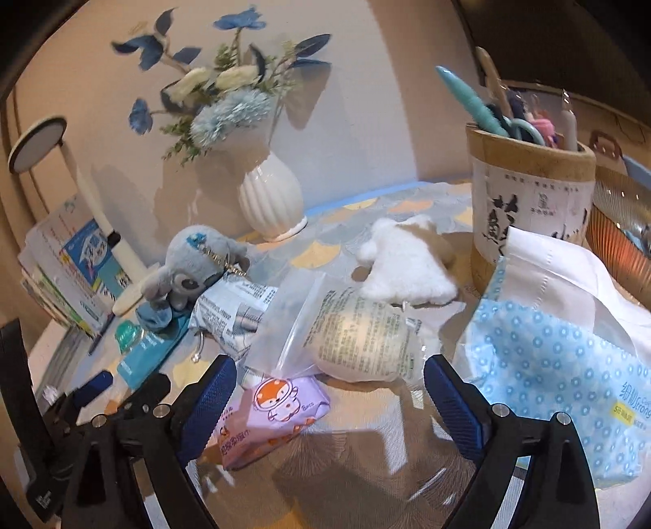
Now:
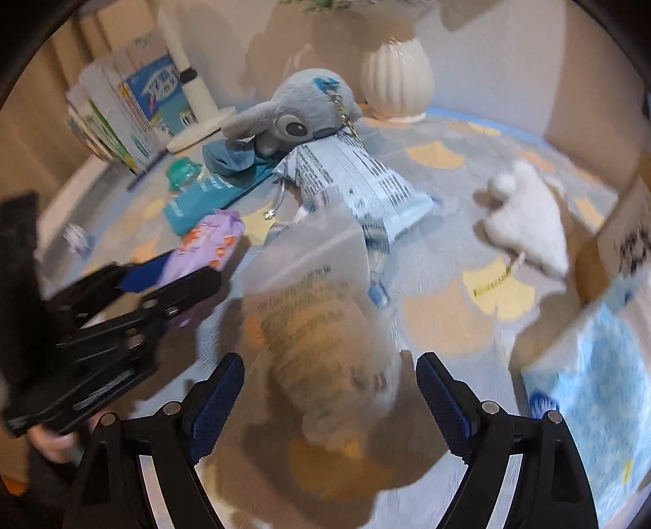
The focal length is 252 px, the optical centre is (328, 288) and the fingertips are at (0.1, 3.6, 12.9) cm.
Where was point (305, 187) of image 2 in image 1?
[214, 330]
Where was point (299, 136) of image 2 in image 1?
[194, 288]
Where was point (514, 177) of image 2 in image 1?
[374, 240]
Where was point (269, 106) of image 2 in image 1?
[163, 271]
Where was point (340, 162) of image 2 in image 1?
[231, 299]
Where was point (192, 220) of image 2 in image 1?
[140, 376]
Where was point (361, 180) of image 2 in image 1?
[249, 306]
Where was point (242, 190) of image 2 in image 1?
[173, 342]
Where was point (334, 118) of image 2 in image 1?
[213, 266]
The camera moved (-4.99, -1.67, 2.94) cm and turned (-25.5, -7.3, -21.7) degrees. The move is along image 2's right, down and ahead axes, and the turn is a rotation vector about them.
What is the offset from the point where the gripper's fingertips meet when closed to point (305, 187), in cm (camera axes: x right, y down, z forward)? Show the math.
In image 1: (214, 330)
Lens distortion: too large to triangulate
Depth by eye ≈ 16.6 cm
Right of the camera ≈ -1.6 cm
Down from the camera ≈ -7.1 cm
Offset = (right, down, depth) - fingertips = (-1.6, -7.1, 16.6) - (0.1, 3.6, 12.9) = (-1.7, -10.7, 3.7) cm
Between the fingers? no
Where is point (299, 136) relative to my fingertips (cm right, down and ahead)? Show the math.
In image 1: (194, 288)
Lens distortion: too large to triangulate
Depth by eye ≈ 17.3 cm
Right of the camera ≈ -2.3 cm
Down from the camera ≈ -12.1 cm
Offset = (right, down, depth) - fingertips = (-2.3, -12.1, 17.3) - (0.1, 3.6, 12.9) = (-2.4, -15.7, 4.4) cm
Between the fingers? no
